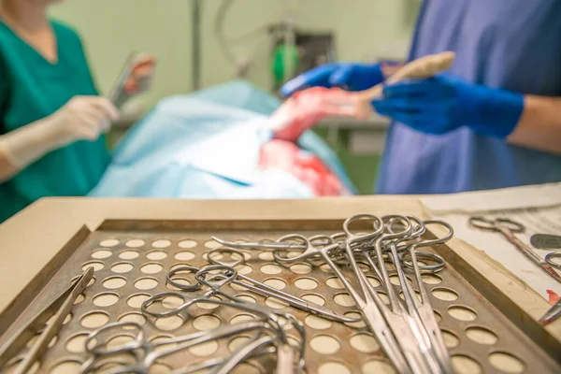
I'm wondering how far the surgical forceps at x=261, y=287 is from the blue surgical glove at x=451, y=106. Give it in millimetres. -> I get 403 mm.
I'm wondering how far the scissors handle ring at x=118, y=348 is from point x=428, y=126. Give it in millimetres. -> I get 523 mm.
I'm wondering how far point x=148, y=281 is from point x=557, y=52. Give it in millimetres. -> I get 564 mm.
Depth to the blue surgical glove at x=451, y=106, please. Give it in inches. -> It's roughly 27.2 in from the lens.
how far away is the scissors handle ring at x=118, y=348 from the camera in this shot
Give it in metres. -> Approximately 0.333 m.
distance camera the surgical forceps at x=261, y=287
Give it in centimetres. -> 39.9 cm from the camera.
